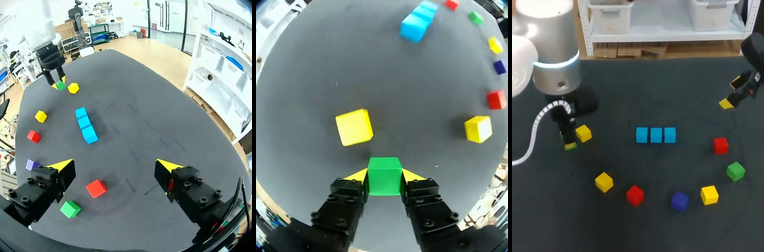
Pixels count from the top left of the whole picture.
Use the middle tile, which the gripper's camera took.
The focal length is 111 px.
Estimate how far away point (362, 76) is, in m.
0.13
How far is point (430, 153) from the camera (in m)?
0.14
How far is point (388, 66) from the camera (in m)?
0.13
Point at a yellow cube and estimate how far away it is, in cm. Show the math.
Pixel: (354, 126)
Endpoints: (350, 112), (358, 143)
Size in pixels = √((358 − 350)² + (143 − 112)²) = 32 px
Physical size ≈ 3.2 cm
Distance = focal length × physical size / size in pixels = 111 × 3.2 / 32 = 11.1 cm
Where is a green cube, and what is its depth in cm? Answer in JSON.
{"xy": [384, 170], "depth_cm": 9.6}
